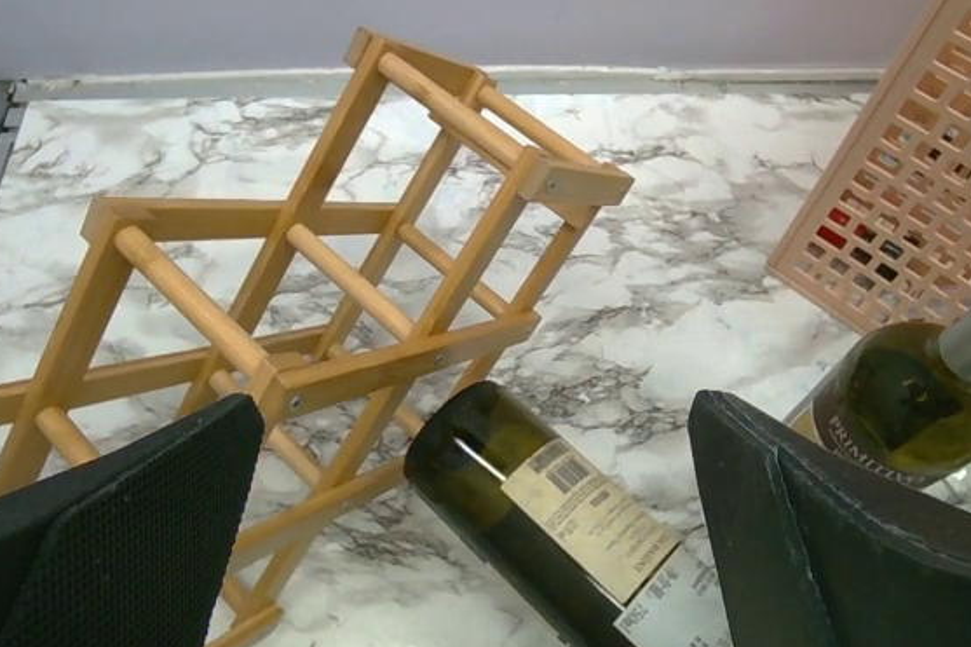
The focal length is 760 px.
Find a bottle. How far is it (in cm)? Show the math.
Pixel: (604, 569)
Opposite edges: (542, 616), (647, 511)
Size in pixels = sqrt((647 - 542)^2 + (616 - 511)^2) = 148 px
True size: about 7.0 cm
Depth = focal length * true size / size in pixels = 760 * 7.0 / 148 = 35.9 cm
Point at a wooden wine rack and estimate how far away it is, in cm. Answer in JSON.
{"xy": [295, 368], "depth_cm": 29.7}
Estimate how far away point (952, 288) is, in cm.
50.6
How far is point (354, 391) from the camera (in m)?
0.34
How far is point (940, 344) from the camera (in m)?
0.33
